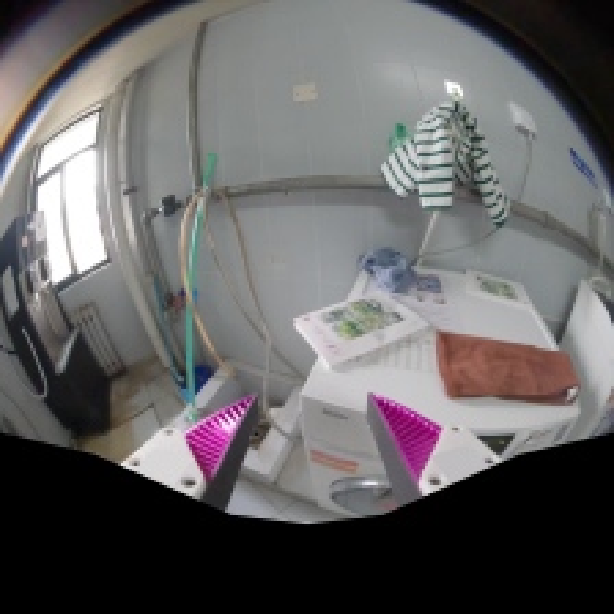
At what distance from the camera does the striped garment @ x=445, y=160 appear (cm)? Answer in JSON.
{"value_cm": 40.3}
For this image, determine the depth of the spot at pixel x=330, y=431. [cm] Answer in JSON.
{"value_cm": 34.8}
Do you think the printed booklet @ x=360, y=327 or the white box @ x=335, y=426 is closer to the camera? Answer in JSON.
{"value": "white box"}
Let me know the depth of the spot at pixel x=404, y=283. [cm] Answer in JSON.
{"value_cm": 60.5}
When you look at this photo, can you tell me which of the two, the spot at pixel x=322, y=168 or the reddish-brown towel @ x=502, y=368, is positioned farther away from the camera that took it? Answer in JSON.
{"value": "spot at pixel x=322, y=168"}
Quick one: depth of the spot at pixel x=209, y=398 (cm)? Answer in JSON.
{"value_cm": 120.1}
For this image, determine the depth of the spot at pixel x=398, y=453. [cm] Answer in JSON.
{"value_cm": 8.3}
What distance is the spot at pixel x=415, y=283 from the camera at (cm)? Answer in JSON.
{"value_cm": 63.1}
